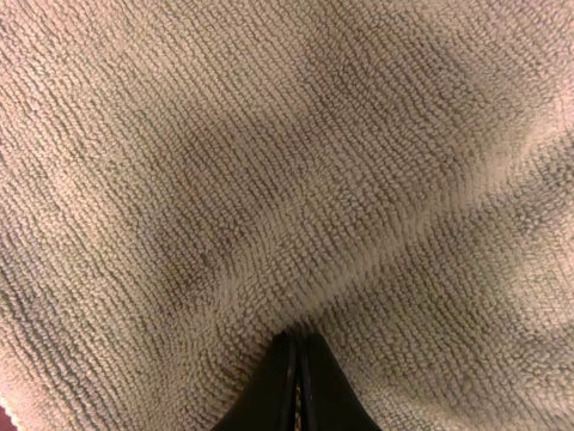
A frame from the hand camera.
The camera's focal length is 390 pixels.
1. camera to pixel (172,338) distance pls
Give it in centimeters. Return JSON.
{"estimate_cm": 9.9}
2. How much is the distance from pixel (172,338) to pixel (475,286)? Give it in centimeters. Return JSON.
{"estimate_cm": 7.5}
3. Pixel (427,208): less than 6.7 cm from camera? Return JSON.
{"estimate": false}
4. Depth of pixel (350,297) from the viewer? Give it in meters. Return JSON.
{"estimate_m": 0.093}
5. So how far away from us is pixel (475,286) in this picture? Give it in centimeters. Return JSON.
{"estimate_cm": 9.0}
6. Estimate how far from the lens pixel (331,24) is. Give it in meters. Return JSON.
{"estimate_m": 0.092}
